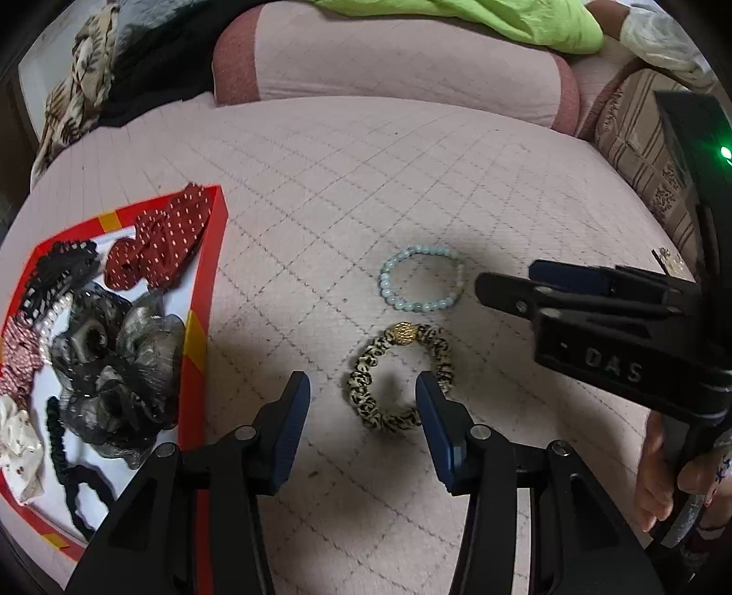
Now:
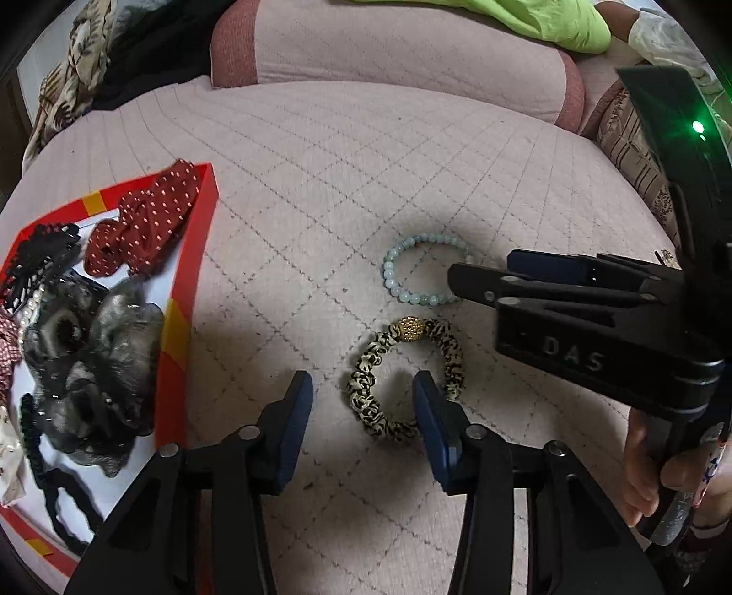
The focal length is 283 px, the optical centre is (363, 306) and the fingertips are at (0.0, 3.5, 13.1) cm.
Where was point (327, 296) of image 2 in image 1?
[329, 305]
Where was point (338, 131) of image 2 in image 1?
[338, 148]
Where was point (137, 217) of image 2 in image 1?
[155, 236]
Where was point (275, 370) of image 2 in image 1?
[283, 371]
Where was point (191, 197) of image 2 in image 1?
[204, 219]
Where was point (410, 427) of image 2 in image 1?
[403, 420]
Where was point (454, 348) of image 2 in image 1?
[444, 350]
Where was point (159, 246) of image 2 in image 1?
[177, 263]
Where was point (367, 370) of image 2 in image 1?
[365, 370]
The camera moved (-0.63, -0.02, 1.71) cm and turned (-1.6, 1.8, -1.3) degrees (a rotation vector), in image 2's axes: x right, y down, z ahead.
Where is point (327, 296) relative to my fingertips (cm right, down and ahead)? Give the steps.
Match in image 1: (329, 305)
Lens distortion: small
Corrected for the turn = (329, 305) rotated by (1.6, -1.8, 1.3) degrees = (320, 296)
Disparity in x = 320 - 327 = -7 px, too small to triangulate
Depth ≈ 15.1 cm
Right of the camera = (x - centre x) · depth / focal length = (327 - 363) · 15.1 / 283 = -1.9 cm
Down from the camera = (y - centre y) · depth / focal length = (296 - 306) · 15.1 / 283 = -0.5 cm
Offset = (right, down, depth) - fingertips = (-1.9, -0.5, 15.1) - (0.0, 3.5, 13.1) = (-1.9, -4.0, 2.0) cm
Between the fingers? no
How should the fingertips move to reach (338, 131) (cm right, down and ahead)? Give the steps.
Match in image 1: (338, 148)
Lens distortion: too large to triangulate
Depth ≈ 24.1 cm
Right of the camera ≈ -2.5 cm
Down from the camera ≈ -17.5 cm
Offset = (right, down, depth) - fingertips = (-2.5, -17.5, 24.1) - (0.0, 3.5, 13.1) = (-2.5, -21.0, 11.0) cm
Between the fingers? no
